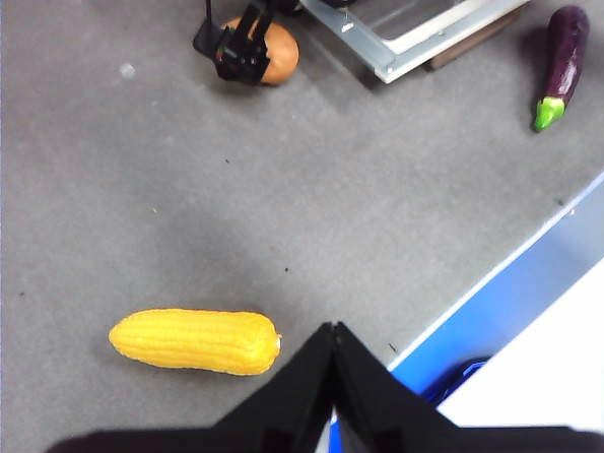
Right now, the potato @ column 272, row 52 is 42 centimetres from the gripper tips.
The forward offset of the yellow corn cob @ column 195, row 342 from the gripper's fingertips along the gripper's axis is 19 centimetres.
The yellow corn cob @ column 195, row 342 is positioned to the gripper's left.
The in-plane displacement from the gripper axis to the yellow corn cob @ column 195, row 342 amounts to 10 centimetres left and 12 centimetres down.
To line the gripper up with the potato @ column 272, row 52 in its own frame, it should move 6 centimetres left and 9 centimetres up.
